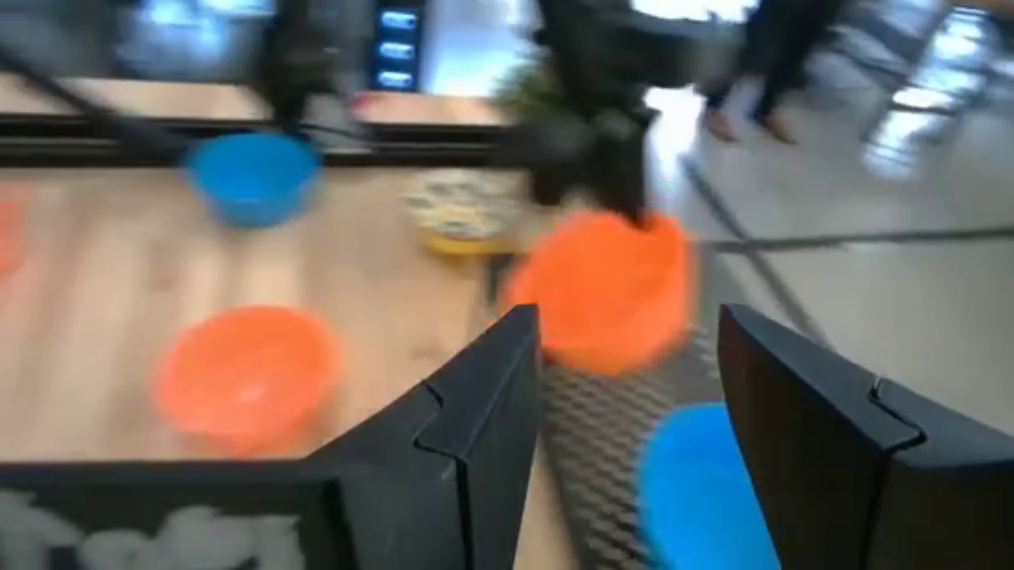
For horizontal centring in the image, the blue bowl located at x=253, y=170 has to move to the right.
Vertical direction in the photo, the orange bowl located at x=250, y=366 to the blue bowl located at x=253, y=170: up.
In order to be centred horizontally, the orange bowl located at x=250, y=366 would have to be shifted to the right.
